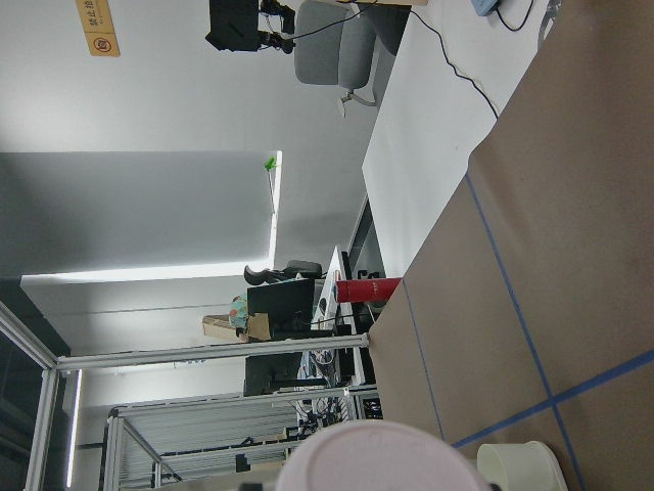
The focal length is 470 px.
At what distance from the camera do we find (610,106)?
0.515m

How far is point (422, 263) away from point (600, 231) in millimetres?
520

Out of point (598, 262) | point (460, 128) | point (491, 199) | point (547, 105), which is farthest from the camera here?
point (460, 128)

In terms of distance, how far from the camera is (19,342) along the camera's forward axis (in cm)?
111.0

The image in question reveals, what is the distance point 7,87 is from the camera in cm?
266.5

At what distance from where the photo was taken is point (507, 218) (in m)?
0.718

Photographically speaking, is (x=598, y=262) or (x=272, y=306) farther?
(x=272, y=306)

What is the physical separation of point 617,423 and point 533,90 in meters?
0.428

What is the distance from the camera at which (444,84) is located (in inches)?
44.62

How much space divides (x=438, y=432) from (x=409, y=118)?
0.839 metres

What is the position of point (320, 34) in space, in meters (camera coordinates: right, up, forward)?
(-0.041, 1.089, 2.455)

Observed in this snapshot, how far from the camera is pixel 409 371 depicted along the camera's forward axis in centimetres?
116.1

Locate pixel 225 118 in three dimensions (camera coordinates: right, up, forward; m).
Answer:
(-0.669, 0.818, 3.073)

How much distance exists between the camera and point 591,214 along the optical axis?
0.550 metres

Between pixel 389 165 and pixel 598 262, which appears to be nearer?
pixel 598 262

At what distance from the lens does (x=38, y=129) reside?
2925mm

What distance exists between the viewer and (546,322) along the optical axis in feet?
2.100

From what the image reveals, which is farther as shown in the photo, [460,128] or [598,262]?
[460,128]

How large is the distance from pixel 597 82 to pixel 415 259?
604 mm

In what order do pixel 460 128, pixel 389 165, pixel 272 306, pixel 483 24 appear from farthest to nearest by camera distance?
pixel 272 306 → pixel 389 165 → pixel 460 128 → pixel 483 24

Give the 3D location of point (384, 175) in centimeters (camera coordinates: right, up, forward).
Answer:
(18.9, 22.9, 157.9)

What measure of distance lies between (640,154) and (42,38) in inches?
112.67

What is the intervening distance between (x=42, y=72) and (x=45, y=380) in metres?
2.055
